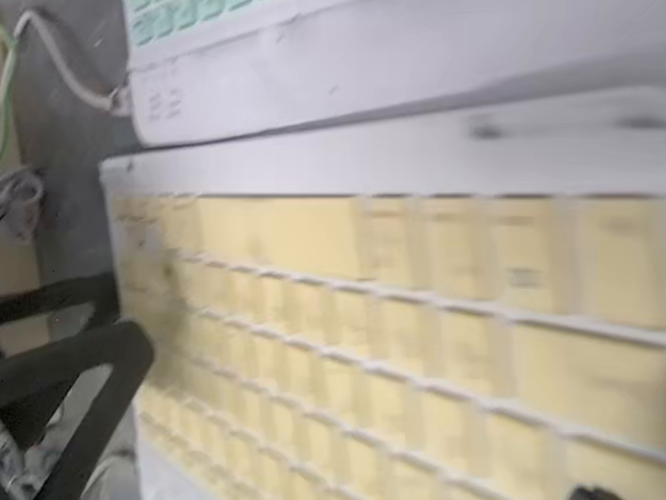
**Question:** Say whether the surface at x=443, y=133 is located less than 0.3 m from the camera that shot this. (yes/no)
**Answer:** yes

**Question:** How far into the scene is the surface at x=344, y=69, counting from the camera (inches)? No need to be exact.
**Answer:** Close to 6 in.

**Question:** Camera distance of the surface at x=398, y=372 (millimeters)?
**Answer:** Approximately 166 mm.

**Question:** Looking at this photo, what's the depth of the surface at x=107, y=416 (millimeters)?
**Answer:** 219 mm, roughly.

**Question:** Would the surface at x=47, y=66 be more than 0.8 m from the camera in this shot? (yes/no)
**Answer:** no

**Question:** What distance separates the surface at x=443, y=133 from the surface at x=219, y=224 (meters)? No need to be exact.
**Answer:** Best guess: 0.10 m.

